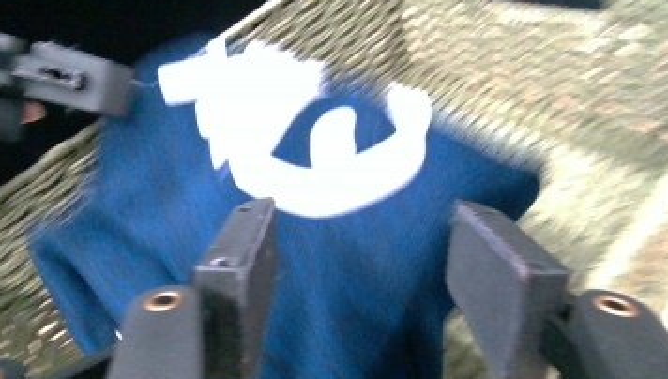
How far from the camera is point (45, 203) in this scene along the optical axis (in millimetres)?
238

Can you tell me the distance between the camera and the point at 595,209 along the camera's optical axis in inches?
9.15

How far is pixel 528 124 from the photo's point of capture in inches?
11.50

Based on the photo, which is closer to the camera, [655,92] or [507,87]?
[655,92]

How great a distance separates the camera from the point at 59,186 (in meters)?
0.239

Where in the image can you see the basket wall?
(509, 77)

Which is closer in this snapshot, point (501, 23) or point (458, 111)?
point (501, 23)

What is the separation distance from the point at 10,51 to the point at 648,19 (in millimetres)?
309

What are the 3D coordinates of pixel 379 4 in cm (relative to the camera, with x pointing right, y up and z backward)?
(3.8, 15.2, -33.9)

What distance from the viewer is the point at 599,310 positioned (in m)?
0.064

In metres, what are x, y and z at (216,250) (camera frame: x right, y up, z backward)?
(-0.024, -0.012, -0.081)

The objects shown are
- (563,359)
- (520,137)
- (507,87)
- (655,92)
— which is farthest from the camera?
(507,87)

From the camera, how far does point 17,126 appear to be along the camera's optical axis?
0.631 feet

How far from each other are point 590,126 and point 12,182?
35.6 centimetres

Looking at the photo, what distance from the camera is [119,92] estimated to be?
19.3cm

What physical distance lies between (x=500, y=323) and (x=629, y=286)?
51mm

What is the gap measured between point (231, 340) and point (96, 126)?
21.7cm

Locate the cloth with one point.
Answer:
(348,284)

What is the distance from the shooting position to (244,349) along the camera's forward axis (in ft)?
0.250
